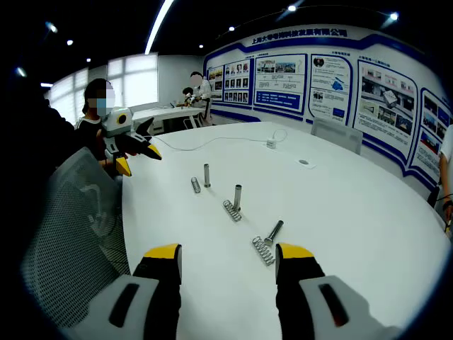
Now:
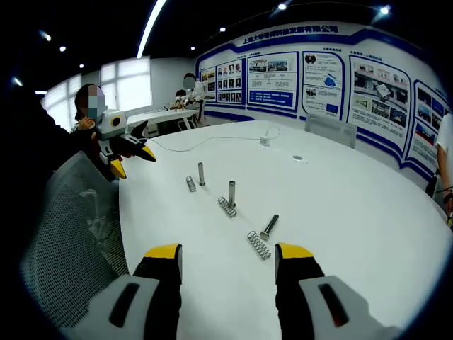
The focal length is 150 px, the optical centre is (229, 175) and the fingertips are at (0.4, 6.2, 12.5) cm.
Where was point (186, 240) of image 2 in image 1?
[187, 240]
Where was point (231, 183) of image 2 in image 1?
[237, 187]
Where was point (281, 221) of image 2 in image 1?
[286, 227]
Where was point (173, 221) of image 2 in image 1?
[177, 222]
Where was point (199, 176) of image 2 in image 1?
[205, 177]
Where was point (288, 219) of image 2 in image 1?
[292, 223]
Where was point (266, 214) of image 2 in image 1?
[271, 219]
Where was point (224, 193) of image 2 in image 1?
[229, 196]
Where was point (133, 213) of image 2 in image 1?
[136, 212]
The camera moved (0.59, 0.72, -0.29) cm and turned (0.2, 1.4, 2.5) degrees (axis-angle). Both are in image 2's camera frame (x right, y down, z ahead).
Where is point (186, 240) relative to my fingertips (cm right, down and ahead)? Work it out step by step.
In image 1: (187, 240)
Lens distortion: small
Corrected for the turn = (187, 240) rotated by (-0.2, -1.4, -2.5) degrees = (186, 243)
Shift in y = 243 - 240 = 3 px, too small to triangulate
Depth ~ 22.8 cm
Right of the camera ~ -7.2 cm
Down from the camera ~ 11.0 cm
Offset = (right, down, depth) - fingertips = (-7.2, 11.0, 22.8) - (0.4, 6.2, 12.5) = (-7.6, 4.8, 10.3) cm
Between the fingers? no
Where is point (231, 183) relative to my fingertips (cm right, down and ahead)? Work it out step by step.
In image 1: (237, 187)
Lens distortion: small
Corrected for the turn = (237, 187) rotated by (-0.2, -1.4, -2.5) degrees = (234, 187)
Shift in y = 187 - 183 = 4 px, too small to triangulate
Depth ~ 28.2 cm
Right of the camera = (x - centre x) * depth / focal length = (231 - 229) * 28.2 / 150 = 0.4 cm
Down from the camera = (y - centre y) * depth / focal length = (183 - 175) * 28.2 / 150 = 1.5 cm
Offset = (right, down, depth) - fingertips = (0.4, 1.5, 28.2) - (0.4, 6.2, 12.5) = (0.0, -4.7, 15.7) cm
Between the fingers? no
